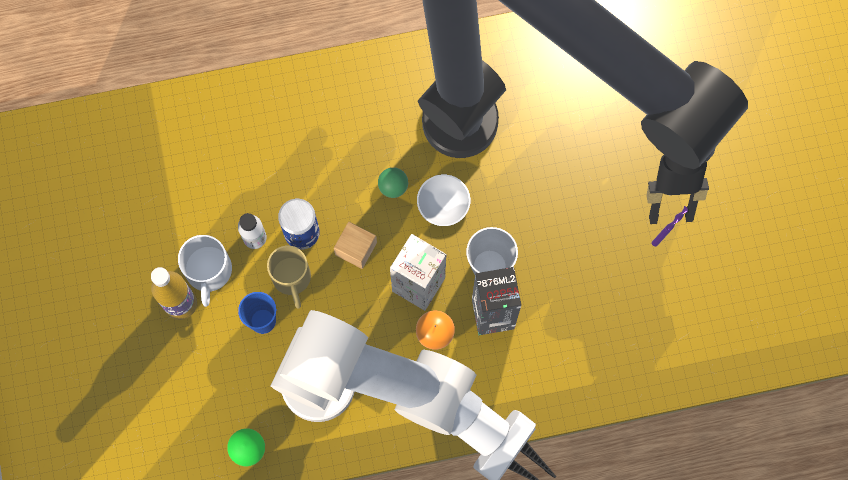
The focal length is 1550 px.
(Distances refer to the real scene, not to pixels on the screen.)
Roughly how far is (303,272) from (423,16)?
113.3 centimetres

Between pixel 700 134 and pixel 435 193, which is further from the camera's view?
pixel 435 193

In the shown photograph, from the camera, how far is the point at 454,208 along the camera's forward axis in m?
2.89

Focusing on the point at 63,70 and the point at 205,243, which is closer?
the point at 205,243

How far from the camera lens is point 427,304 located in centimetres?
282.3

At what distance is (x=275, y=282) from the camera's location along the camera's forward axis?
2.78m

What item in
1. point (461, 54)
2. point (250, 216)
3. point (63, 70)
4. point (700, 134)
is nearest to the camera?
point (700, 134)

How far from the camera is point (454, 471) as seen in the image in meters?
3.52

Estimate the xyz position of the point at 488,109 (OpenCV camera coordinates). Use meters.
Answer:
(0.115, -0.234, 2.774)

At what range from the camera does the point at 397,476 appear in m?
3.52

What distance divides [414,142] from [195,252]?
0.46m

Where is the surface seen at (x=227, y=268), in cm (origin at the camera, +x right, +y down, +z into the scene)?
(-35.7, 5.2, 281.2)

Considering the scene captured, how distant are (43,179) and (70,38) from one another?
96.1cm

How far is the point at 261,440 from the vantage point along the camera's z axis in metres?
2.74

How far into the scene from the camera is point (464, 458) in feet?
11.57

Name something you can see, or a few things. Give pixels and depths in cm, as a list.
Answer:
- bottle [252,231]: 278.0 cm

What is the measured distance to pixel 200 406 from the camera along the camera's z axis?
280.2cm

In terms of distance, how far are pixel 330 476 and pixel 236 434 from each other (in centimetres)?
18.6
